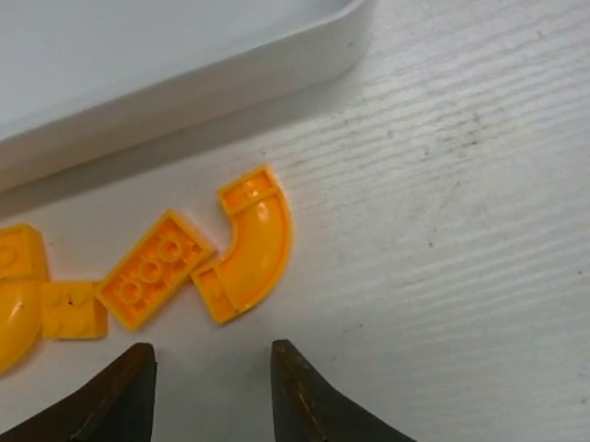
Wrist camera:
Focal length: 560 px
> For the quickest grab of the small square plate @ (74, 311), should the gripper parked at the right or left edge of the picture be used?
left
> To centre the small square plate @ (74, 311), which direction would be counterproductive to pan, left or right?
right
